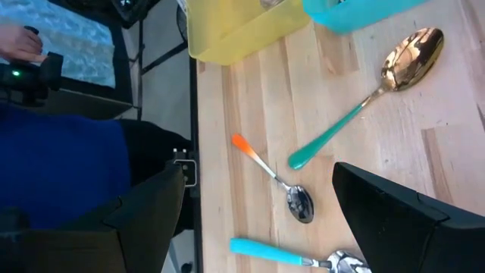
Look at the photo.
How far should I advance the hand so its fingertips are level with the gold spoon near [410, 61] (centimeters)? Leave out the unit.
14.3
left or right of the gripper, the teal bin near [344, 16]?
right
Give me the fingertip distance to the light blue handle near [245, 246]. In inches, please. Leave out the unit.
10.3
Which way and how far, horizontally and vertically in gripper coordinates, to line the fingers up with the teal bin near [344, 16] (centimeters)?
right 9.8, up 8.2
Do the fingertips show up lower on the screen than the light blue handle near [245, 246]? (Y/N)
N
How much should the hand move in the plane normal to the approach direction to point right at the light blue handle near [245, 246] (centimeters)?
left 0.5, down 20.4
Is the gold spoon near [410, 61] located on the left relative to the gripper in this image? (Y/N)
N
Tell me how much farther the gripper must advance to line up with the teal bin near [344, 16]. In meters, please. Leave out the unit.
0.190
